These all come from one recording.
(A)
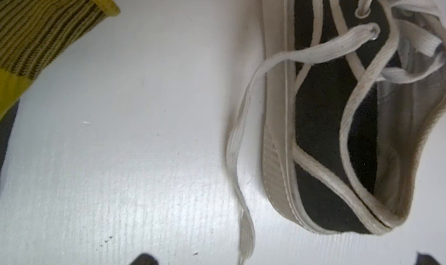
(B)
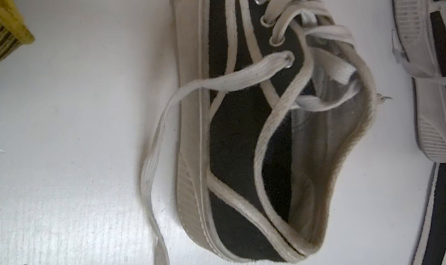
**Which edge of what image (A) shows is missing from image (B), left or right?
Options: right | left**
left

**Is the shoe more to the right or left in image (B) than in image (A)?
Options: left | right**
left

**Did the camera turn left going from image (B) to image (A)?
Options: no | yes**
yes

